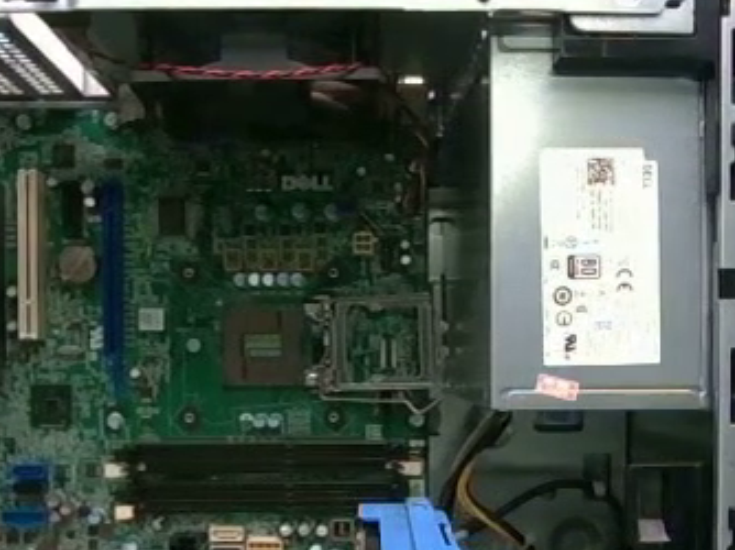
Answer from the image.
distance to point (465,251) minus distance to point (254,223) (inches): -3
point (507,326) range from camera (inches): 12
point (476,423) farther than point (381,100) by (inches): 4
